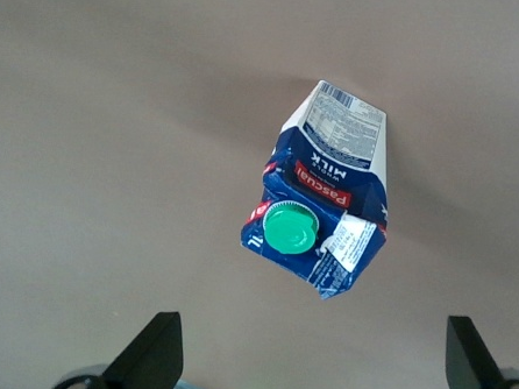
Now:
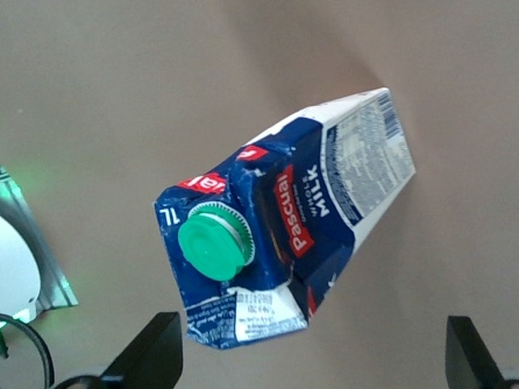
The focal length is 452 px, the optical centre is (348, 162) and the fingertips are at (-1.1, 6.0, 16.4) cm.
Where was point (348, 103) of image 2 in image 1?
[304, 104]
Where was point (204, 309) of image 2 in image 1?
[318, 273]
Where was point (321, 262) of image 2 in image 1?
[364, 199]
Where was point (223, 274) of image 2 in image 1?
[310, 241]
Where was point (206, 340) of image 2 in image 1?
[335, 290]
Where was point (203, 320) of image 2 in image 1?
[323, 280]
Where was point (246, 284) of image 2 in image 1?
[326, 235]
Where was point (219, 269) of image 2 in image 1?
[304, 240]
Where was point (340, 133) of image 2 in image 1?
[313, 124]
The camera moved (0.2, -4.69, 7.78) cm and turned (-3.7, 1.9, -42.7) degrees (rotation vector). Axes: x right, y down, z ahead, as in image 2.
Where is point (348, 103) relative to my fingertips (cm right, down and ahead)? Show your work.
Same point in image 1: (304, 104)
Lens distortion: small
Corrected for the turn = (304, 104) rotated by (3.7, -1.9, 42.7) degrees = (352, 56)
Disparity in y = 56 - 103 = -47 px
Pixels from centre = 56 - 162 = -106 px
Depth = (focal length * move down - pixels from centre * move ahead) / disparity = (452 * (-4.69) - (-106) * 7.78) / (-47) = (-2119.88 - (-824.68)) / (-47) = -1295.2 / (-47) = 27.6 cm
Right of the camera = (x - centre x) * depth / focal length = (348 - 348) * 27.6 / 452 = 0.0 cm
Down from the camera = (y - centre y) * depth / focal length = (103 - 162) * 27.6 / 452 = -3.6 cm
From the fingertips = (right, down, depth) - fingertips = (0.0, -3.6, 27.6) - (-1.1, 6.0, 16.4) = (1.1, -9.6, 11.2) cm
Would closing now pinch that exact spot? no
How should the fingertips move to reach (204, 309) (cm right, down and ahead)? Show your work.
Same point in image 1: (318, 273)
Lens distortion: small
Corrected for the turn = (318, 273) rotated by (3.7, -1.9, 42.7) degrees = (248, 191)
Disparity in y = 191 - 309 = -118 px
Pixels from centre = 191 - 162 = 29 px
Depth = (focal length * move down - pixels from centre * move ahead) / disparity = (452 * (-4.69) - 29 * 7.78) / (-118) = (-2119.88 - 225.62) / (-118) = -2345.5 / (-118) = 19.9 cm
Right of the camera = (x - centre x) * depth / focal length = (204 - 348) * 19.9 / 452 = -6.3 cm
Down from the camera = (y - centre y) * depth / focal length = (309 - 162) * 19.9 / 452 = 6.5 cm
From the fingertips = (right, down, depth) - fingertips = (-6.3, 6.5, 19.9) - (-1.1, 6.0, 16.4) = (-5.2, 0.5, 3.5) cm
Would closing now pinch that exact spot? no
